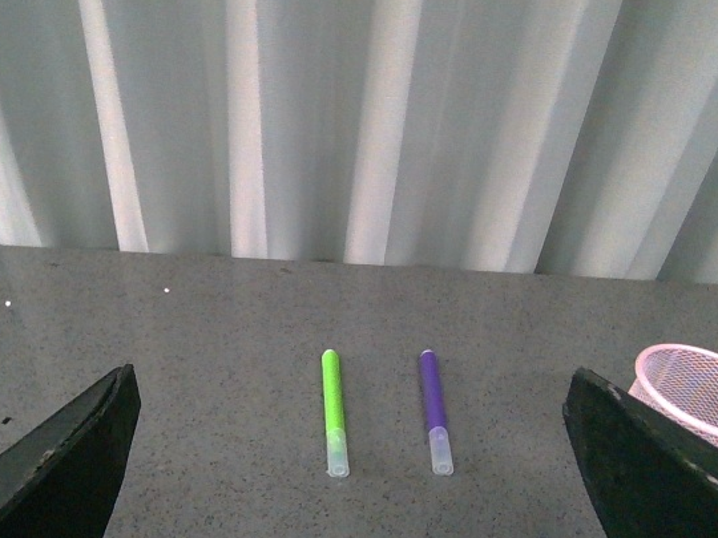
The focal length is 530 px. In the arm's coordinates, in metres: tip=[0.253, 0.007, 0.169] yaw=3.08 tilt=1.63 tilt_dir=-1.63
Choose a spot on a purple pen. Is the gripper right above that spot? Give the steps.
Purple pen: at (435, 409)
Going straight down, the gripper lands: below the image
Gap right in the image ≈ 0.116 m
Gap up in the image ≈ 0.273 m
Image right, in the arm's axes = (cos(yaw), sin(yaw)) = (cos(3.08), sin(3.08)) = (-0.998, 0.062)
Image up, in the arm's axes = (-sin(yaw), cos(yaw)) = (-0.062, -0.998)
Move = gap right × image right + gap up × image up = 0.116 × (-0.998, 0.062) + 0.273 × (-0.062, -0.998) = (-0.133, -0.265) m
Goal = tip + move = (0.253, 0.007) + (-0.133, -0.265) = (0.120, -0.258) m
Distance to move = √((-0.133)² + (-0.265)²) = 0.297 m
Lined up (within 0.02 m)? 0.297 ≥ 0.02, so no
